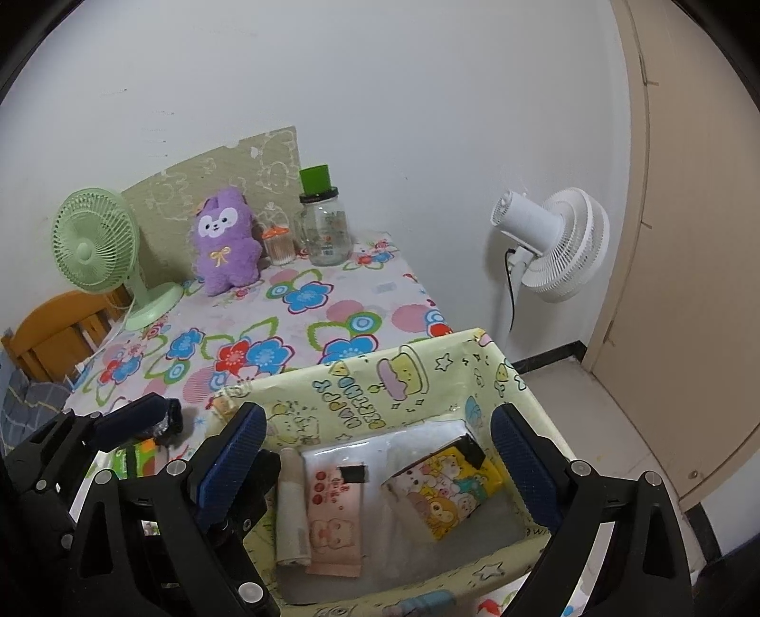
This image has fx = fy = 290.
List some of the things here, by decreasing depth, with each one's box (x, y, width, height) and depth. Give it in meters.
white fan: [491, 188, 118, 116]; 0.518 m
glass jar: [300, 165, 53, 101]; 0.504 m
purple plush toy: [194, 187, 68, 109]; 0.493 m
pink tissue pack: [306, 465, 56, 113]; 0.183 m
yellow cartoon package: [382, 434, 120, 108]; 0.156 m

